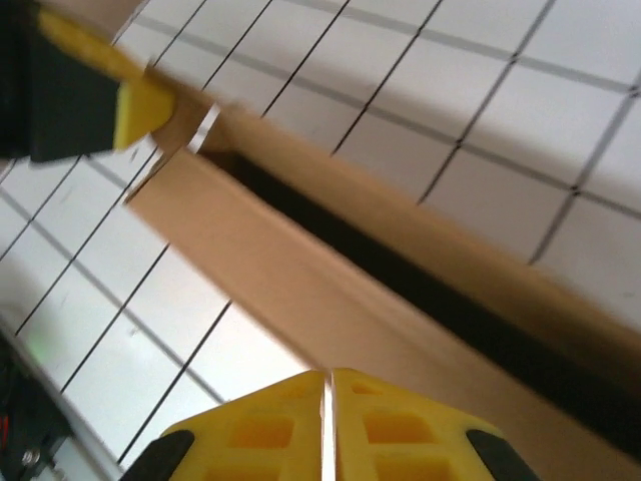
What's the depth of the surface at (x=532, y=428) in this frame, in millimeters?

135 millimeters

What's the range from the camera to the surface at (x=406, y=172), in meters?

0.355 meters

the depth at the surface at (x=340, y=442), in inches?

2.4 inches

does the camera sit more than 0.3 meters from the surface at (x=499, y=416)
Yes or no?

no

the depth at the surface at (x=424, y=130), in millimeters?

363 millimeters

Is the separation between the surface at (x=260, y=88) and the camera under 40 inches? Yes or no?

yes

